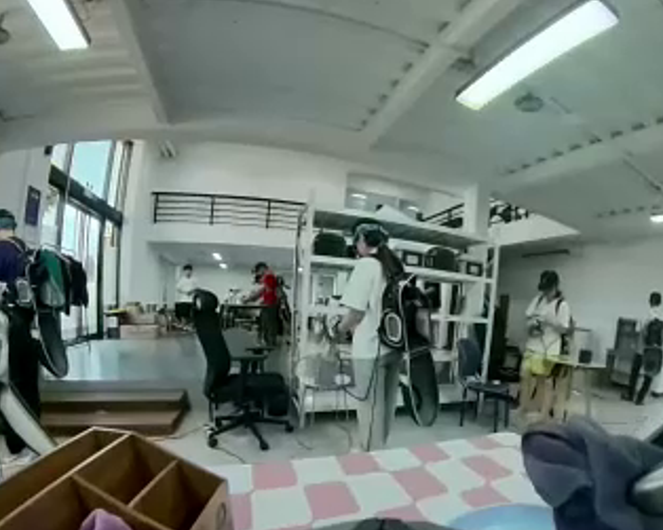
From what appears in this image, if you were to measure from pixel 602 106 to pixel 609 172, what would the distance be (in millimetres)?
1224

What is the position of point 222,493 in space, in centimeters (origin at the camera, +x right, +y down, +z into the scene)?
(-11.7, 21.6, 25.8)

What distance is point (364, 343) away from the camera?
1.685m

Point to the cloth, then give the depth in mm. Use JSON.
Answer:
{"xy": [604, 482], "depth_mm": 108}

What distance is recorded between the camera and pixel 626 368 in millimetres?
3671

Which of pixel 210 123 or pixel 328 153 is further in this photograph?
pixel 328 153

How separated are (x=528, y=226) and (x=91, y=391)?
20.984 feet

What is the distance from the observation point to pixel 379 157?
353.2 cm

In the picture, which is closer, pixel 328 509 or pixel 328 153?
pixel 328 509

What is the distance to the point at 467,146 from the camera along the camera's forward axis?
3.382 m

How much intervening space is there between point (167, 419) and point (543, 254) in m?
6.180

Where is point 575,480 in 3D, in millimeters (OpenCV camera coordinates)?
(135, 112, 117)

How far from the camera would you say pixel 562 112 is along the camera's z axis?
7.859ft

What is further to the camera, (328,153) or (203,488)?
(328,153)

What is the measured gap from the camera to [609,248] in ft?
14.421

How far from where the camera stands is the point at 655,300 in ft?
11.719

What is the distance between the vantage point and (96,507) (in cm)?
18.5

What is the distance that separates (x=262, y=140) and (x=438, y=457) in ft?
10.829
